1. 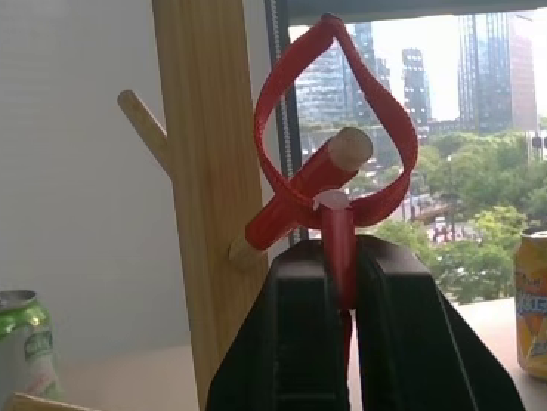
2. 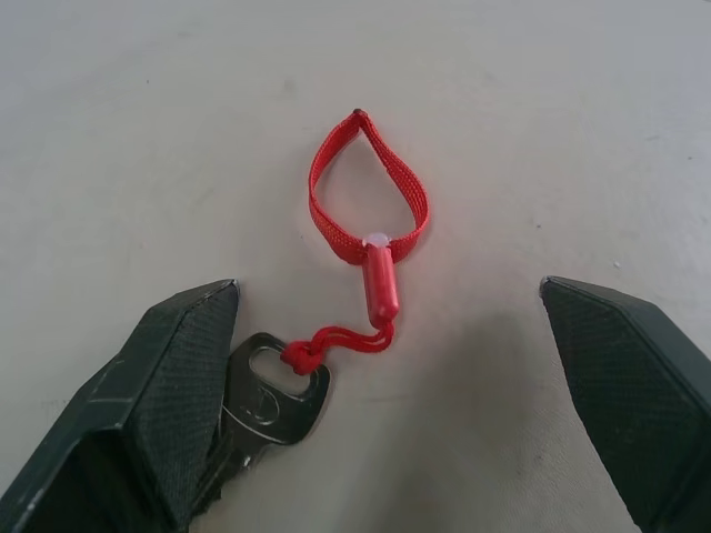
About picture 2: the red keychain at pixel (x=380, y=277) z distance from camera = 9.8cm
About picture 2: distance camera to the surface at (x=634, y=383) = 6.8cm
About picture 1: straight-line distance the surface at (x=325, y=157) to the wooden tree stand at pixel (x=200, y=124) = 5.0cm
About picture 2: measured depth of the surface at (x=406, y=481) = 9.1cm
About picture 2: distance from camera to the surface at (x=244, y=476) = 9.0cm
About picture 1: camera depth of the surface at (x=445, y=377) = 6.3cm
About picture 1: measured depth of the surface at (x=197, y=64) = 16.0cm
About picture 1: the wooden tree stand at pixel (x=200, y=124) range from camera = 16.0cm
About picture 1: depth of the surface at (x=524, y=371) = 45.0cm
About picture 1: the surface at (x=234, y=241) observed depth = 15.5cm
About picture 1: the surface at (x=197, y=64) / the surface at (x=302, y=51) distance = 4.3cm
